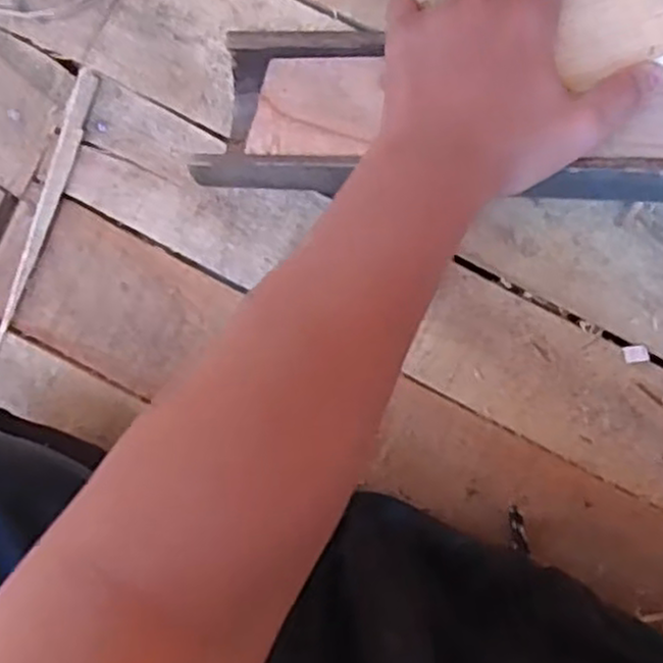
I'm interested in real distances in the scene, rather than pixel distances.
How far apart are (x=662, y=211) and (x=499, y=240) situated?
9.1cm

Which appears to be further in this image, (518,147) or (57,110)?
(57,110)

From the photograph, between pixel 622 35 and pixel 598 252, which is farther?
pixel 598 252

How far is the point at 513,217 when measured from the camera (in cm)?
41.8

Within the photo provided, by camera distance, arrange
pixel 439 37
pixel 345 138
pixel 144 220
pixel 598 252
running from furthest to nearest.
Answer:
pixel 144 220, pixel 598 252, pixel 345 138, pixel 439 37

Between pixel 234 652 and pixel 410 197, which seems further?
pixel 410 197

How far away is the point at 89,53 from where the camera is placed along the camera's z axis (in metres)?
0.450

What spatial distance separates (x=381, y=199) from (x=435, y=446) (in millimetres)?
192

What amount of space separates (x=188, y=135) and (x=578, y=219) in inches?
9.12

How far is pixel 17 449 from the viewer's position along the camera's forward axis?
310 millimetres

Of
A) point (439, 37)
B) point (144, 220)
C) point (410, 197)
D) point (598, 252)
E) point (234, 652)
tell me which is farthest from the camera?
point (144, 220)

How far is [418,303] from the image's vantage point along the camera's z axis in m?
0.287

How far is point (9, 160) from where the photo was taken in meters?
0.466

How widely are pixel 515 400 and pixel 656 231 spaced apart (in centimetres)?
12.3

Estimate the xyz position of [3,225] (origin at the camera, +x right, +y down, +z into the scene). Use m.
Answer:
(-0.199, -0.065, 0.469)

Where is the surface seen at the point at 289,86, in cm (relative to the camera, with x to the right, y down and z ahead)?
(-2.2, -12.7, 38.4)

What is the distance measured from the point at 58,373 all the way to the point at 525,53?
32.5 centimetres

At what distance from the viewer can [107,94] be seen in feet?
1.474

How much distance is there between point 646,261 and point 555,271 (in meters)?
0.049

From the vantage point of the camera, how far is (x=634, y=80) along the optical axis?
33.1cm

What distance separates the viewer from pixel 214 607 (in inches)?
7.83

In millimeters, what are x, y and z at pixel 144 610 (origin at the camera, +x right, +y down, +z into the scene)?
(-43, 64, 185)

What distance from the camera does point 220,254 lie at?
44.9 cm
